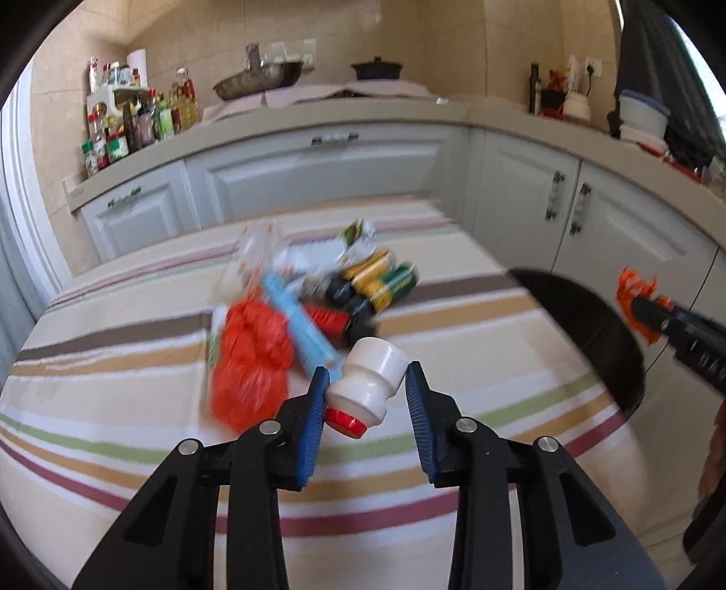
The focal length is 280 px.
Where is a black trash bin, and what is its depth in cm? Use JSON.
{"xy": [586, 318], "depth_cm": 36.2}
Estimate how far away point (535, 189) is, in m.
0.55
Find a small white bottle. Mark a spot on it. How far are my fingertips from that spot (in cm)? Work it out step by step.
Where the fingertips would meet: pixel (366, 377), depth: about 13.1 cm
Small white bottle: pixel (374, 369), depth: about 10.4 cm
Ahead = object depth - fingertip depth = 10.4 - 13.1 = -2.7 cm
Right of the fingertips: about 0.3 cm
Down from the fingertips: about -1.0 cm
Distance = sqrt(ahead^2 + right^2 + down^2) = sqrt((-2.7)^2 + 0.3^2 + (-1.0)^2) = 2.9 cm
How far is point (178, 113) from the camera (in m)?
0.60
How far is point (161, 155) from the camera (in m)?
0.47
